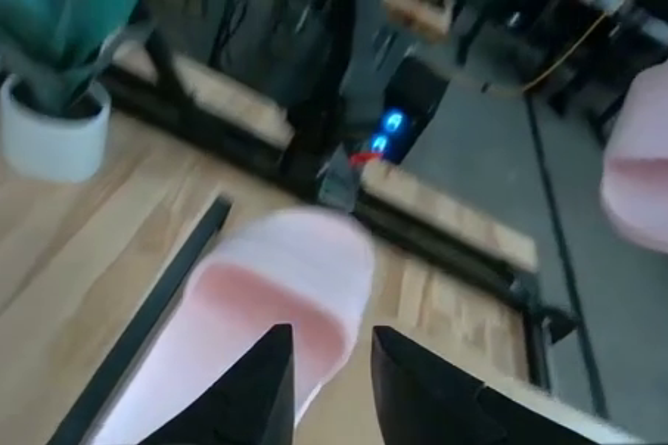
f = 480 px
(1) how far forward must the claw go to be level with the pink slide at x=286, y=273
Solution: 0.144 meters.
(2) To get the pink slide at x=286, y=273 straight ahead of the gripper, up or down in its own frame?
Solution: Down.
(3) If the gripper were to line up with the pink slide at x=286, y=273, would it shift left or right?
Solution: Left.
